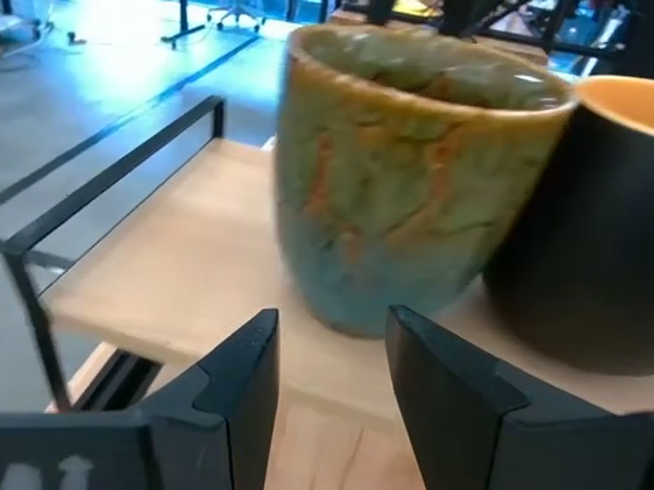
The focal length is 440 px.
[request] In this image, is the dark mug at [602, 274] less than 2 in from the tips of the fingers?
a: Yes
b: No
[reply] b
